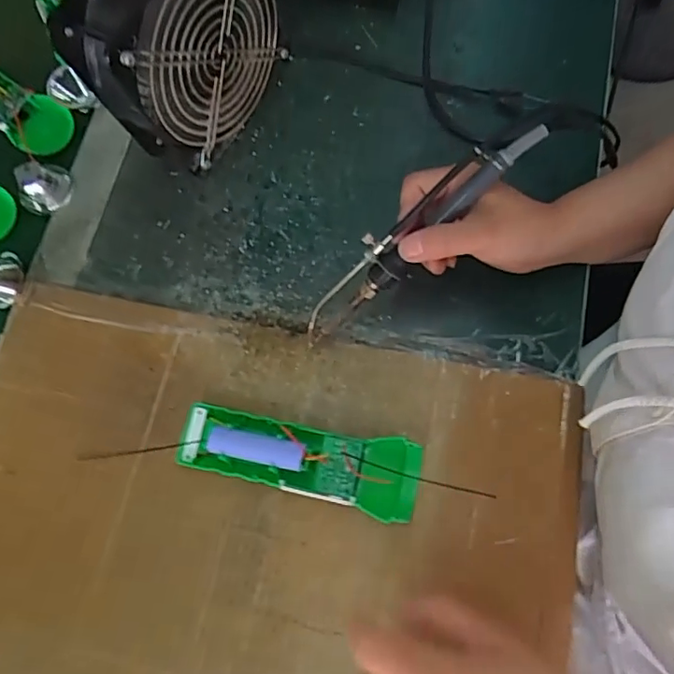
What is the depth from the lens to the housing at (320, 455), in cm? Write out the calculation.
Edges: (185, 422), (418, 489)
True size across the view ≈ 16.1 cm
Size in the image = √((418 − 185)² + (489 − 422)²) = 242 px
Focal length ≈ 560 px
Distance from the camera = focal length × true size ÷ size in the image = 560 × 16.1 ÷ 242 = 37.3 cm
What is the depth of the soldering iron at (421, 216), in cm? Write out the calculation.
Edges: (308, 321), (547, 126)
True size across the view ≈ 20.0 cm
Size in the image = √((547 − 308)² + (321 − 126)²) = 308 px
Distance from the camera = focal length × true size ÷ size in the image = 560 × 20.0 ÷ 308 = 36.4 cm
